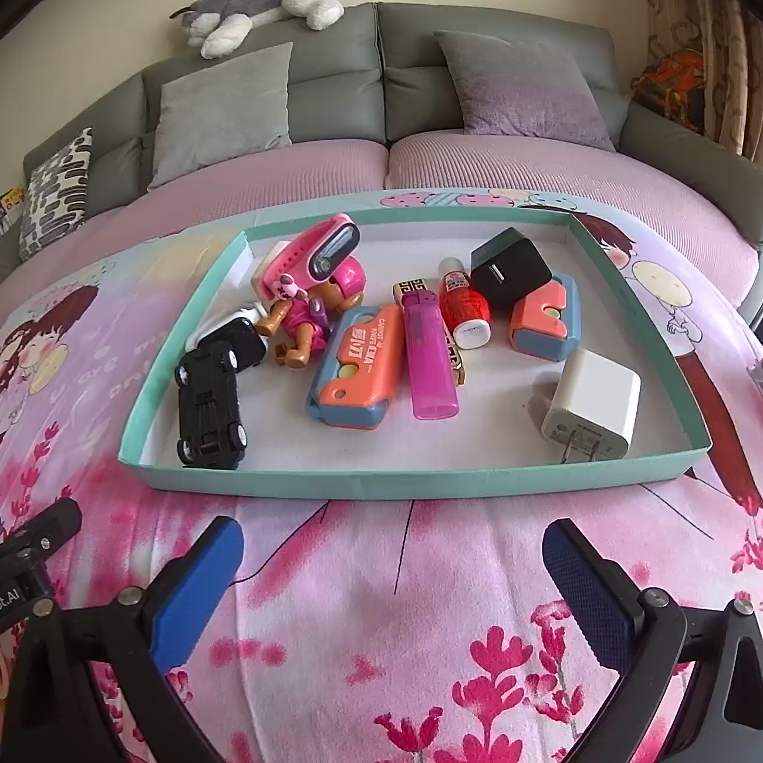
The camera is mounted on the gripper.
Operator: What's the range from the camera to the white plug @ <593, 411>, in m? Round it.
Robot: 0.14 m
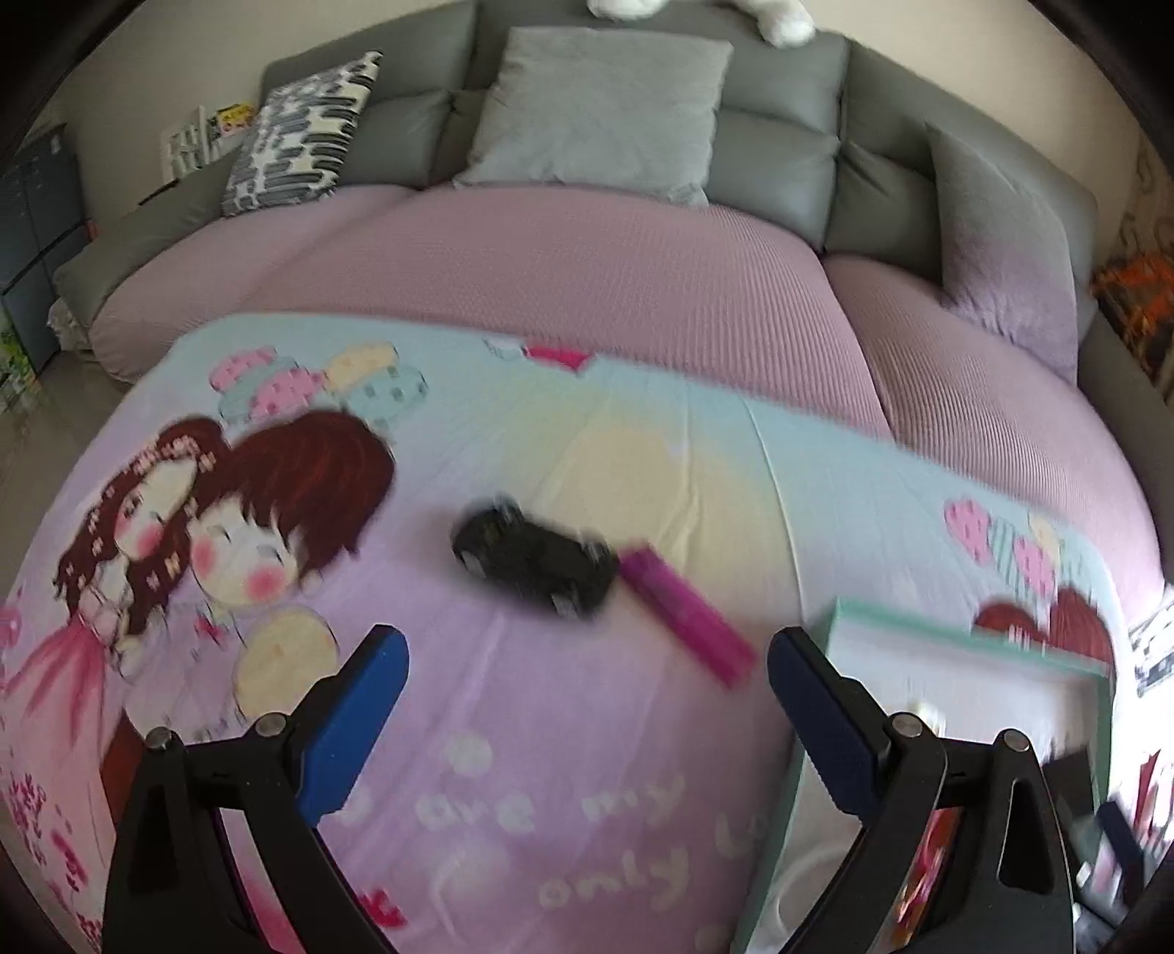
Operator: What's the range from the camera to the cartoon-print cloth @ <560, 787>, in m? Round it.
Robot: 0.16 m
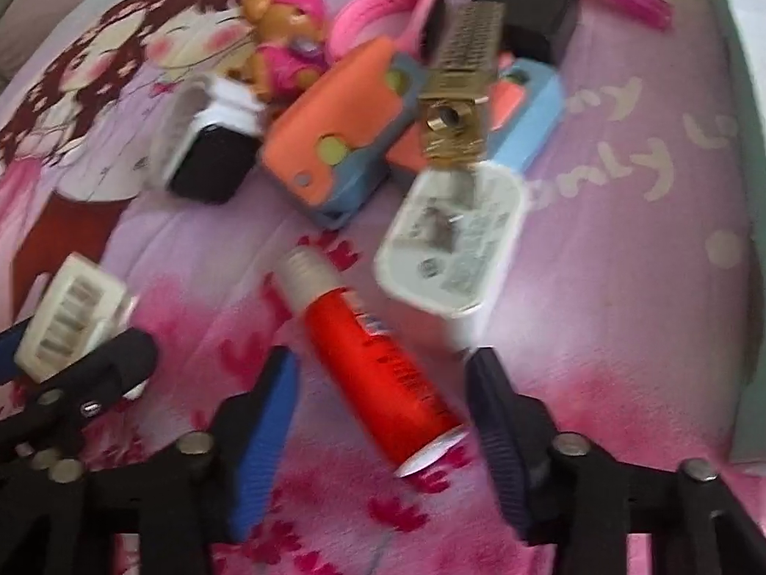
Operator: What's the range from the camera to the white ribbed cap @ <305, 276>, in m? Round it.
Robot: 0.13 m
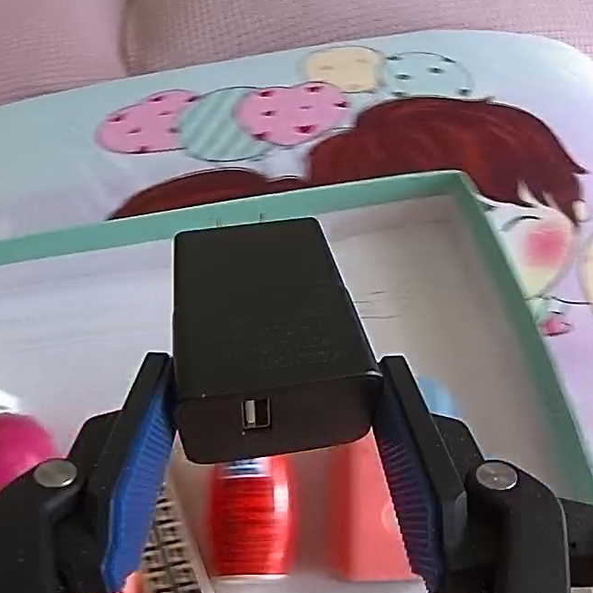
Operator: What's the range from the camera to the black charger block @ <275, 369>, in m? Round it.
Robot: 0.11 m
